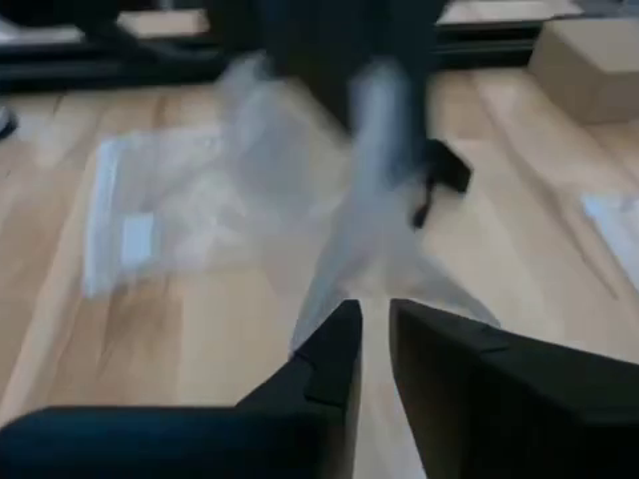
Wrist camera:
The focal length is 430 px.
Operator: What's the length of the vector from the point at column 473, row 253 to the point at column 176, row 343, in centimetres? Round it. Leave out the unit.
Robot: 20
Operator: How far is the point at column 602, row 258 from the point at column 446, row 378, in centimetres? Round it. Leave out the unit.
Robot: 28
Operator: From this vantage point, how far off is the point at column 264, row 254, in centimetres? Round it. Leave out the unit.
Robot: 29
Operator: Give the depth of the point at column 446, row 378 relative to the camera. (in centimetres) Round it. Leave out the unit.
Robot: 7
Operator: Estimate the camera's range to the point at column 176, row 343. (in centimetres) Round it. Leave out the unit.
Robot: 25
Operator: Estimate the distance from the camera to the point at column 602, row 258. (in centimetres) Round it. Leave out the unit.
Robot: 29
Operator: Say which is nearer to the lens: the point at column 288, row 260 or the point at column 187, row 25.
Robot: point at column 288, row 260
